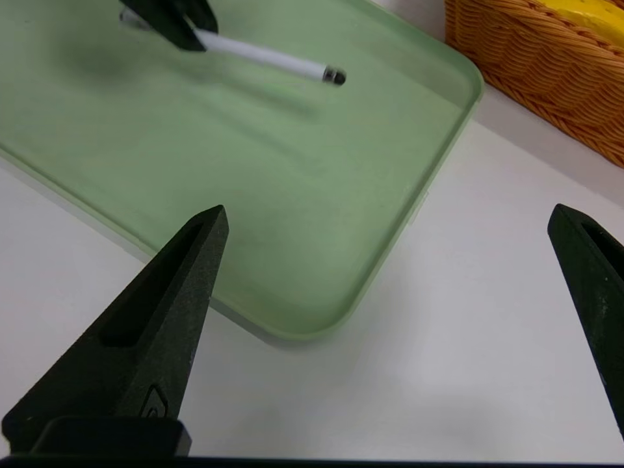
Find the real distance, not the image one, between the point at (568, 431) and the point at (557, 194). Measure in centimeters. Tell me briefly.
Best guess: 16.3 cm.
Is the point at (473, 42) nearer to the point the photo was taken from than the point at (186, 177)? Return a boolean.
False
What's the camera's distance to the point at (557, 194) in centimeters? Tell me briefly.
29.6 cm, roughly.
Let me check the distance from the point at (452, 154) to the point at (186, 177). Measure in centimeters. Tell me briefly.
18.4 cm
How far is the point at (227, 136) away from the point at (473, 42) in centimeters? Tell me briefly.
Looks like 19.9 cm.
